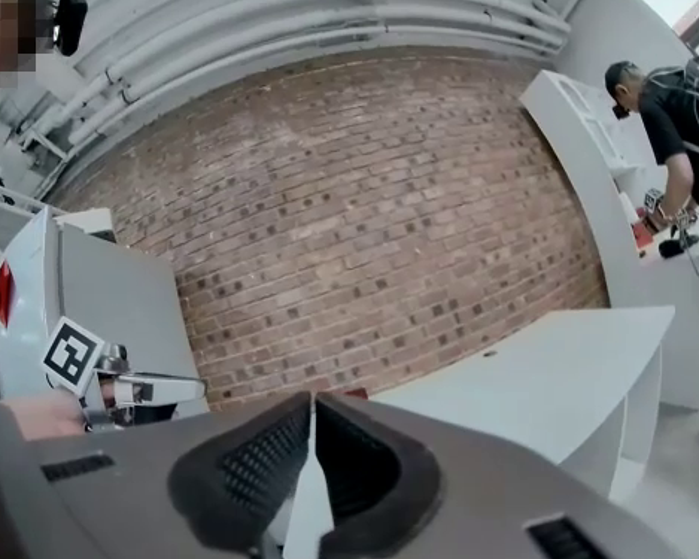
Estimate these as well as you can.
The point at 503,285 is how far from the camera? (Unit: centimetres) about 94.3 cm
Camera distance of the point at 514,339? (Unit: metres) about 0.860 m
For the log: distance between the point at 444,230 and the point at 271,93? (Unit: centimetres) about 115.8 cm
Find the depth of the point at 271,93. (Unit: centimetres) about 98.7 cm
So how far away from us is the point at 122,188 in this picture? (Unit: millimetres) about 862 mm
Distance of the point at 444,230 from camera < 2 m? yes
